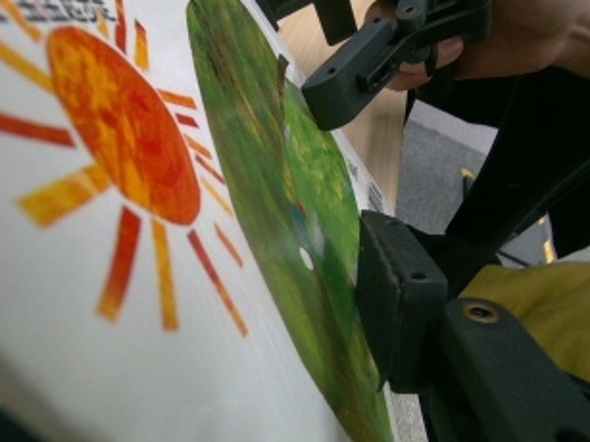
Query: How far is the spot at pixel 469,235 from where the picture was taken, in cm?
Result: 52.7 cm
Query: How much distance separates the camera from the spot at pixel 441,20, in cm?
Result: 17.1 cm
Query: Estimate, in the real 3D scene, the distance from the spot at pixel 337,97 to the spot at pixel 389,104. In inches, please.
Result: 6.9 in
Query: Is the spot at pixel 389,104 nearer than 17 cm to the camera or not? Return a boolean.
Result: false
